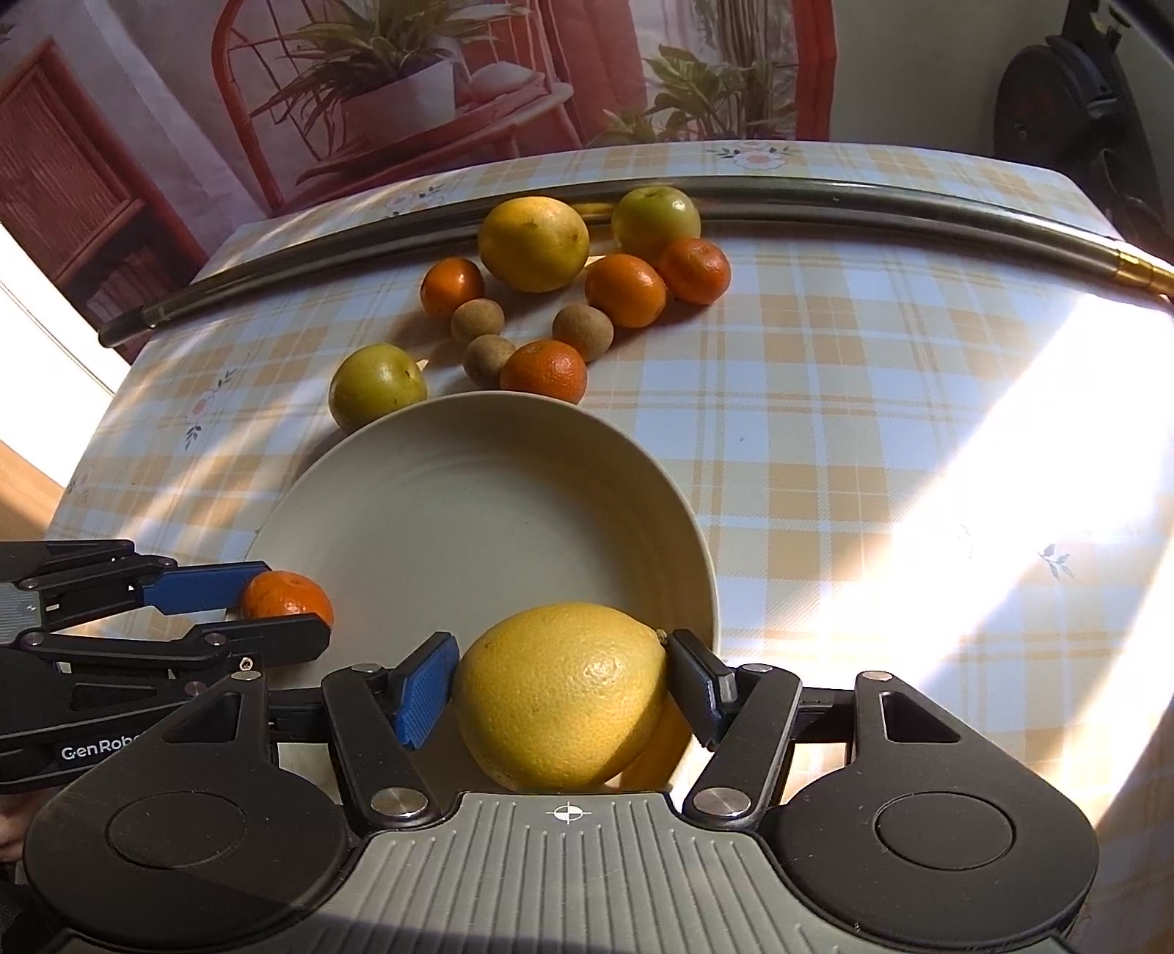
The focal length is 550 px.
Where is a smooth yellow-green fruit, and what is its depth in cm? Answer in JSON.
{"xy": [560, 693], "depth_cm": 11.2}
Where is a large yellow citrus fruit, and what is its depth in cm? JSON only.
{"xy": [532, 243], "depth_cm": 25.0}
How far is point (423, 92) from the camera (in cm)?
50.7
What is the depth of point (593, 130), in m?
0.645
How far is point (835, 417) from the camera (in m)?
0.209
